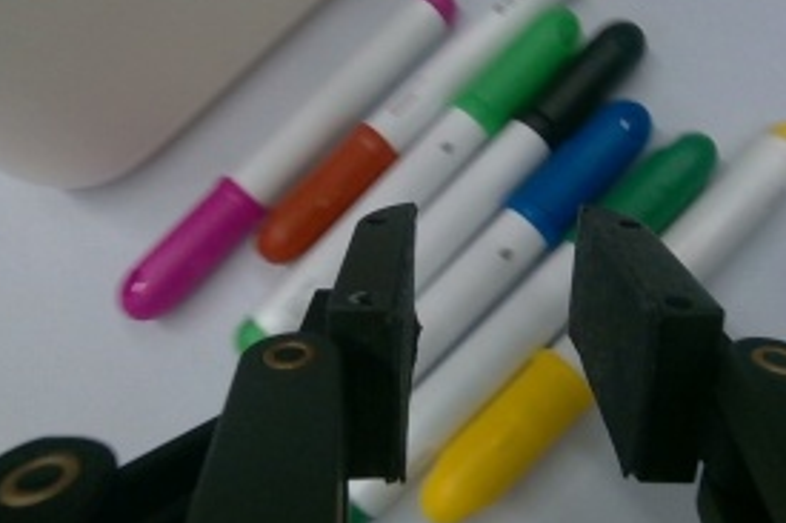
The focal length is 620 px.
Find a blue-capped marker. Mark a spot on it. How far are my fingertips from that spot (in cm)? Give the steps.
Where the fingertips would meet: at (483, 245), depth ≈ 11.2 cm
Blue-capped marker: at (567, 184), depth ≈ 16.6 cm
Forward = object depth - fingertip depth = 16.6 - 11.2 = 5.4 cm
Right of the fingertips ≈ 2.7 cm
Down from the fingertips ≈ -1.3 cm
Distance = √(forward² + right² + down²) = √(5.4² + 2.7² + (-1.3)²) = 6.2 cm
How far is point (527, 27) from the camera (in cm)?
18.9
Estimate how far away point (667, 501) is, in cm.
14.6
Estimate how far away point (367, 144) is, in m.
0.18
